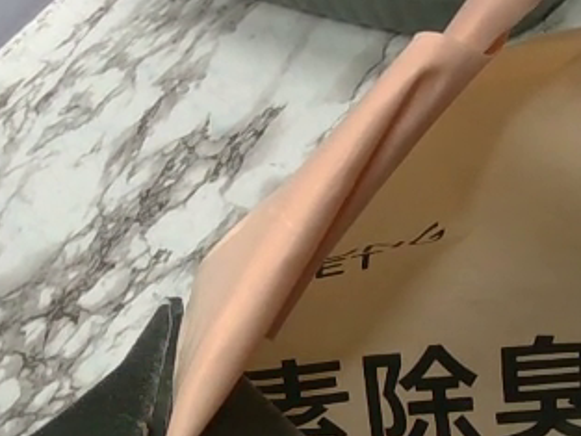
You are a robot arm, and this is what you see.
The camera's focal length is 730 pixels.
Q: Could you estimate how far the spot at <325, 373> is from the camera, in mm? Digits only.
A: 151
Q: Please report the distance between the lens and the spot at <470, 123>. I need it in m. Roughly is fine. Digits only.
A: 0.14
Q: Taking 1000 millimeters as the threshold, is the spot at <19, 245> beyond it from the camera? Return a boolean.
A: false
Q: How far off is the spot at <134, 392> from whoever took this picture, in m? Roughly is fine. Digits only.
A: 0.10
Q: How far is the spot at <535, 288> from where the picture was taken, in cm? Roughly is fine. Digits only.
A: 15
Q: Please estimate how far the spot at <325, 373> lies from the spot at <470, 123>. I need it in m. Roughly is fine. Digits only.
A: 0.06
